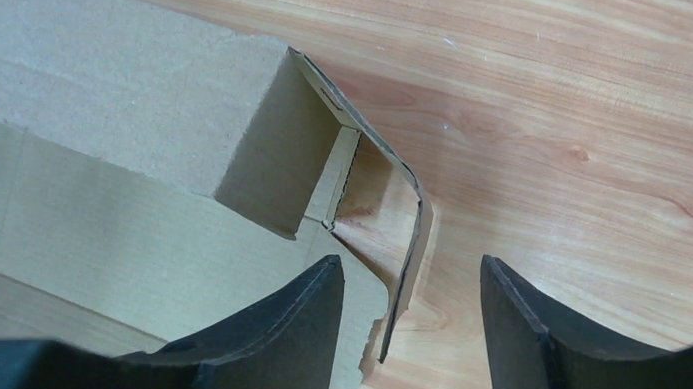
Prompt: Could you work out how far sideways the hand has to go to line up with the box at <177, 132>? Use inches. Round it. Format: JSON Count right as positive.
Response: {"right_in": -2}

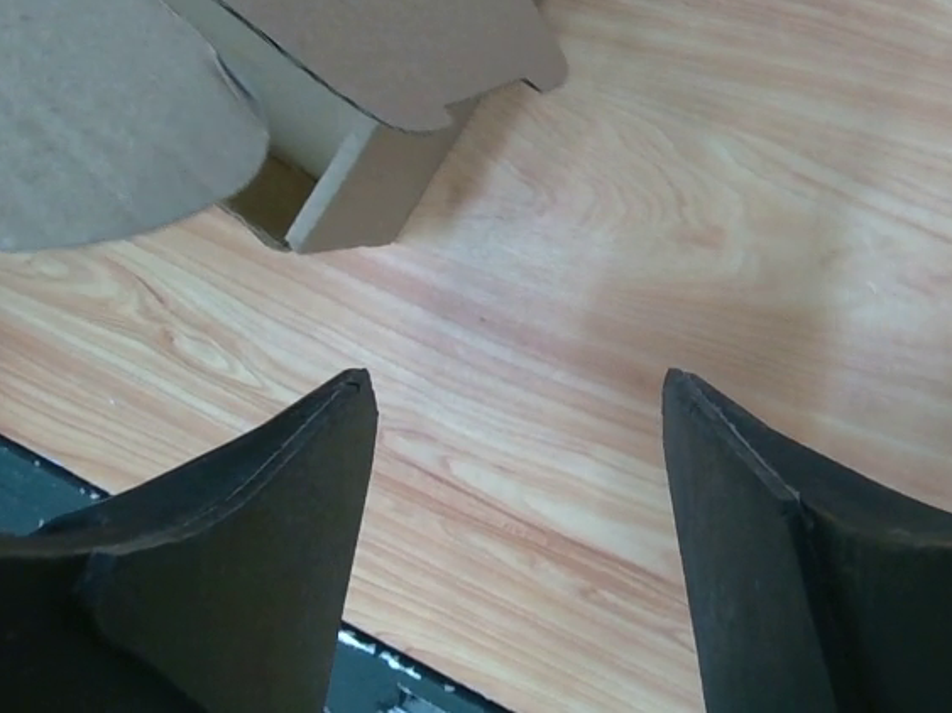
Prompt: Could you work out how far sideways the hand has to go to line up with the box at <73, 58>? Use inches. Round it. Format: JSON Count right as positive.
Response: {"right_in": -2}

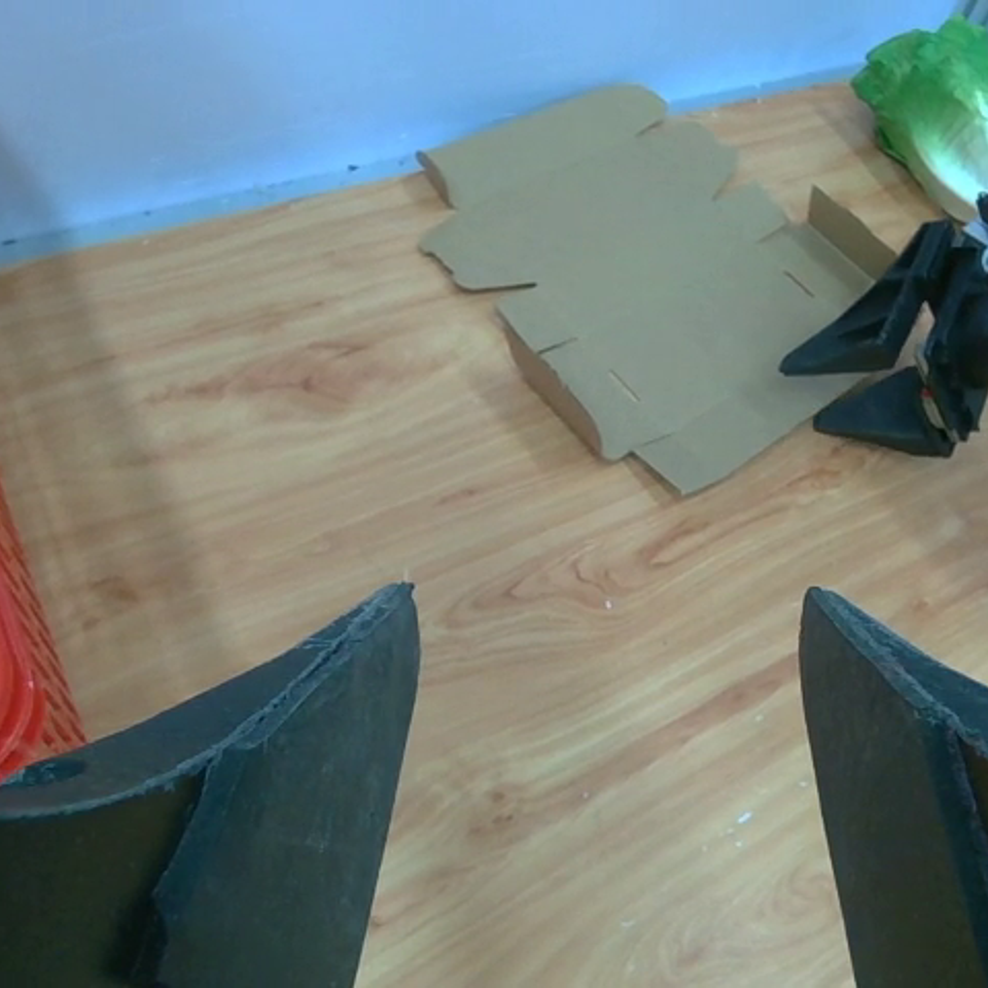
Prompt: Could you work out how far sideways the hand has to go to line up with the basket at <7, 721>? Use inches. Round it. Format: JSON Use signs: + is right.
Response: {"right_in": -5}

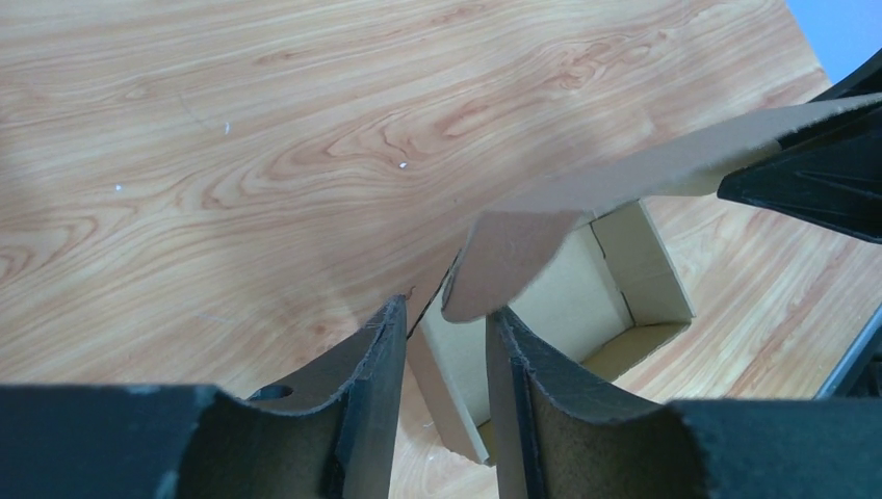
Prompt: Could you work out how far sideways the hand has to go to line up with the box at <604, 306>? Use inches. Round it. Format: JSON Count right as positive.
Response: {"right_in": 5}

